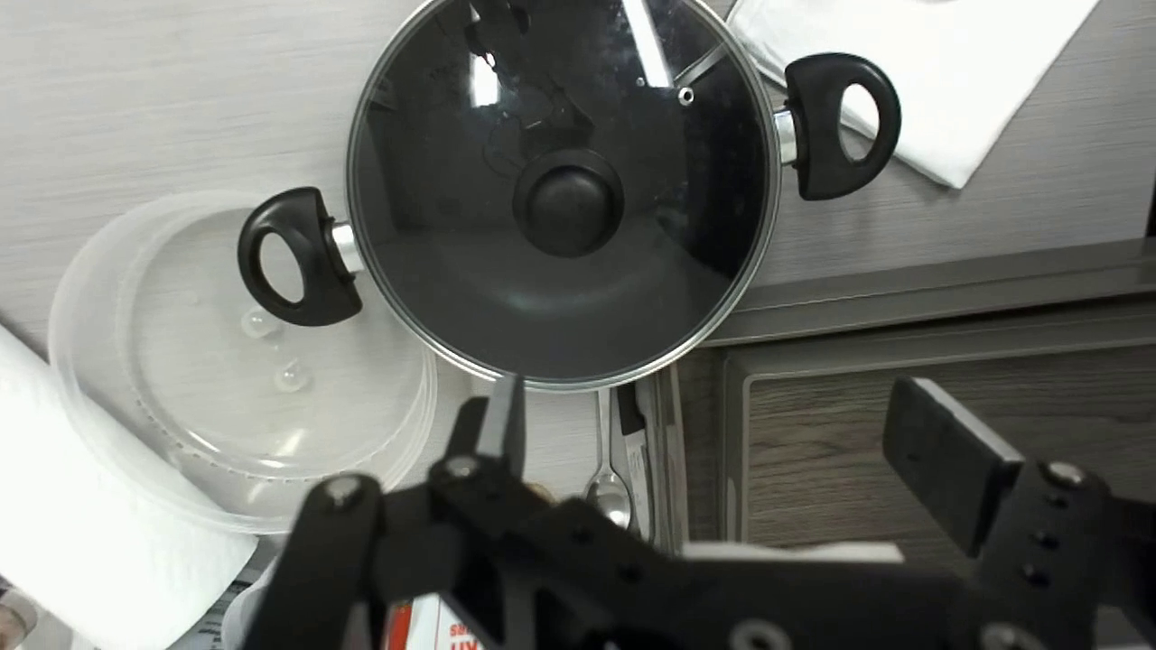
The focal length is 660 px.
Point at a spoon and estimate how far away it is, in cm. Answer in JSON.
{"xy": [608, 479], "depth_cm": 56.8}
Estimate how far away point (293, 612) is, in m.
0.085
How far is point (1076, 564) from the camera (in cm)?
8.9
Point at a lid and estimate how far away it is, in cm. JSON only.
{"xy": [564, 174], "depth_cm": 33.4}
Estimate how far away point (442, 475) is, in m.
0.115
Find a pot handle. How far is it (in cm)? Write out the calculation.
Pixel: (291, 218)
Endpoints: (271, 199), (313, 325)
Span in the image = √((313 - 271)² + (325 - 199)²) = 133 px
True span ≈ 7.5 cm
Distance = focal length × true span / span in the image = 660 × 7.5 / 133 = 37.2 cm
